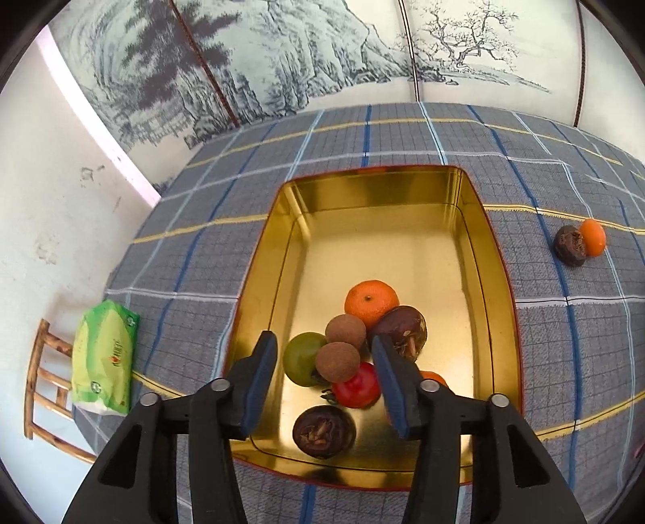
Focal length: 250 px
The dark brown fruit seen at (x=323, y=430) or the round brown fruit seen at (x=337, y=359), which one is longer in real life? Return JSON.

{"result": "dark brown fruit"}

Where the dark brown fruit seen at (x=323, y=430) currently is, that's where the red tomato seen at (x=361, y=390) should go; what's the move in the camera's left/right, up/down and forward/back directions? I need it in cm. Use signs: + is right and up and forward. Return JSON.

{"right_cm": -2.3, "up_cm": -2.5, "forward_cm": -0.7}

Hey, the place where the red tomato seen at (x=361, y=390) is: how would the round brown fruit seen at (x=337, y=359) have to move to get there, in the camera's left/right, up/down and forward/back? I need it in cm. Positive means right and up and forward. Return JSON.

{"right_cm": 1.5, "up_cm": -2.3, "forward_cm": 0.5}

